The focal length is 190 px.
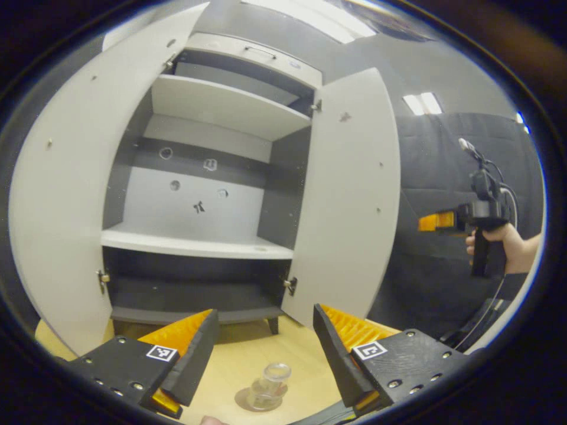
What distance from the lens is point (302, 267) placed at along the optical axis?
45.8 centimetres

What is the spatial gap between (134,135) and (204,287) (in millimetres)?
585

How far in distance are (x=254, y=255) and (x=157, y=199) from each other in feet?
1.326

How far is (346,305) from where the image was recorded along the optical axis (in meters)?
0.320

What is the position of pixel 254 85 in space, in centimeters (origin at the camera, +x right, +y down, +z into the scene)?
(-8.8, -53.6, 54.3)

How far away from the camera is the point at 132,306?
30.8 centimetres

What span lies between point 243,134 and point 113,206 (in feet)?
1.792

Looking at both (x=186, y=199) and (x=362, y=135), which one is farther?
(x=186, y=199)

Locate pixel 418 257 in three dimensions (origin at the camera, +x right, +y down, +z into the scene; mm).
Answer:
(729, 259, 792)

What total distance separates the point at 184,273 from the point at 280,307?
14.30 inches

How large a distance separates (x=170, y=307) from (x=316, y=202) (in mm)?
498

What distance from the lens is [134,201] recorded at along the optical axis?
485 millimetres

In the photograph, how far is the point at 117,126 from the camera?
0.223m

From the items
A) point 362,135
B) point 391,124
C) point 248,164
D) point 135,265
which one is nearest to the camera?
point 391,124

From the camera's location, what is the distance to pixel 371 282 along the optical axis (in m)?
0.294

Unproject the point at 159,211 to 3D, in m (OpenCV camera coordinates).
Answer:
(-0.415, -0.005, 0.539)

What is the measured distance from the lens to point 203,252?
36.5 centimetres

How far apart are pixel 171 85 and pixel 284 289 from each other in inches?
28.53

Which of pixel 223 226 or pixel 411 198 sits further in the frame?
pixel 411 198

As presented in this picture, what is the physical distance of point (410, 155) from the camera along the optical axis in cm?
90.8

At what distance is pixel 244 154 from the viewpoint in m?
0.679

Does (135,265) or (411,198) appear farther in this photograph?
(411,198)

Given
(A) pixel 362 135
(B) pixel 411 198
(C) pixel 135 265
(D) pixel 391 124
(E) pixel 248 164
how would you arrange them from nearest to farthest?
(D) pixel 391 124 → (A) pixel 362 135 → (C) pixel 135 265 → (E) pixel 248 164 → (B) pixel 411 198
